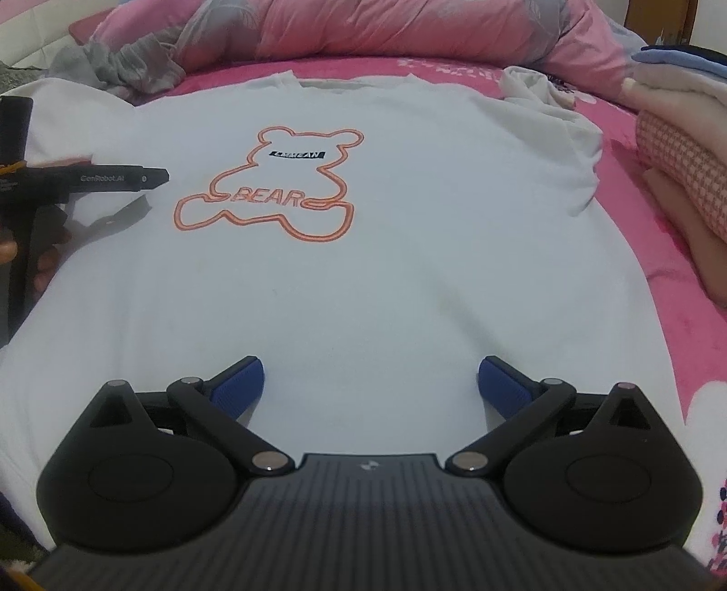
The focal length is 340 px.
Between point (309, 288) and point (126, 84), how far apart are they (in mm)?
577

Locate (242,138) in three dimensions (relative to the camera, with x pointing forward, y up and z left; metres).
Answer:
(0.283, 0.140, 0.121)

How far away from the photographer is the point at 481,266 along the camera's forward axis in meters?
0.183

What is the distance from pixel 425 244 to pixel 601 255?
5.14 inches

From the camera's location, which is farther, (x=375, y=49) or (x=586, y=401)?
(x=375, y=49)

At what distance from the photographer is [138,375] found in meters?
0.129

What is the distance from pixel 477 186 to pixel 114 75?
60.2 cm

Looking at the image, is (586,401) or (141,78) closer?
(586,401)

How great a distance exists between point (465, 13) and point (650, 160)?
0.409m

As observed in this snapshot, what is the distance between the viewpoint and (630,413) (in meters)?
0.070

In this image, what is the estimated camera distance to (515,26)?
1.559 ft

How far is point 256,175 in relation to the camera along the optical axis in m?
0.237

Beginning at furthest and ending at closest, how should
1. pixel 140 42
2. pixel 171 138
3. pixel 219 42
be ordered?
pixel 219 42, pixel 140 42, pixel 171 138

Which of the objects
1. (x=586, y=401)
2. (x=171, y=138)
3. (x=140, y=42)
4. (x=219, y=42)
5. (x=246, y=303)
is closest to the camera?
(x=586, y=401)

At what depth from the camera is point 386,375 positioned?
138mm

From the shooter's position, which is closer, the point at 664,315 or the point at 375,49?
the point at 664,315

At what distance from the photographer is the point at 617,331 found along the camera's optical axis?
159 millimetres

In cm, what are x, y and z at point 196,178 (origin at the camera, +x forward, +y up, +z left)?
(23.5, 8.6, 13.8)

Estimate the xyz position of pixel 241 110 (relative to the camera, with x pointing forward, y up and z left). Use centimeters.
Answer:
(33.4, 20.3, 14.9)

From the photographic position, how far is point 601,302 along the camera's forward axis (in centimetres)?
17.2

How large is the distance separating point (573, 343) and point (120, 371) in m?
0.225

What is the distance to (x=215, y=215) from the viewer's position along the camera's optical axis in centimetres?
20.1

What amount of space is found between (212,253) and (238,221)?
1.18 inches
